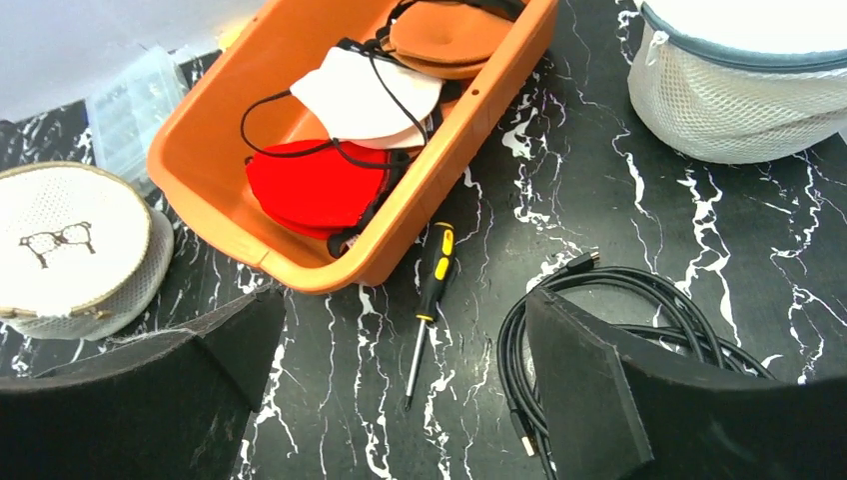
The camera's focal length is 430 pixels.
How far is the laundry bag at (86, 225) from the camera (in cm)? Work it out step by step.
True size ≈ 18.0 cm
Edges: (86, 165), (86, 338)
Apparent size = 338 − 165 = 173 px
Depth = focal length × true size / apparent size = 430 × 18.0 / 173 = 44.7 cm
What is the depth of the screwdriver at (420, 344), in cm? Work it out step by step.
True size ≈ 15.7 cm
Edges: (407, 410), (444, 223)
Apparent size = √((444 − 407)² + (410 − 223)²) = 191 px
Depth = focal length × true size / apparent size = 430 × 15.7 / 191 = 35.3 cm
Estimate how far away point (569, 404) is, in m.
0.105
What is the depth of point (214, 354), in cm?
9.8
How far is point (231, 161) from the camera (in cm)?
45.4
